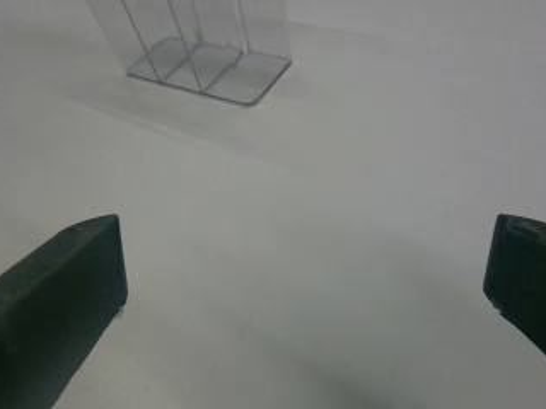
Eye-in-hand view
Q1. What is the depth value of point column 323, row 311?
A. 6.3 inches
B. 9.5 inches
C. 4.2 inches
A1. A. 6.3 inches

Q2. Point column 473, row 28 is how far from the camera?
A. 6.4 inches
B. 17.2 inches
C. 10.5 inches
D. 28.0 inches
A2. C. 10.5 inches

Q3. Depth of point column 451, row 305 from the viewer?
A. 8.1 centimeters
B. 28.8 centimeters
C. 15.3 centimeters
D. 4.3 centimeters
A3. C. 15.3 centimeters

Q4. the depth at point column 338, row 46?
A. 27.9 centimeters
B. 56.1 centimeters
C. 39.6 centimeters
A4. A. 27.9 centimeters

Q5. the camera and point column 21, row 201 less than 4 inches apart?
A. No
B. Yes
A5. A. No

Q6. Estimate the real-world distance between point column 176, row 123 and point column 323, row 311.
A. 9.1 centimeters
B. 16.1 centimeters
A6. B. 16.1 centimeters

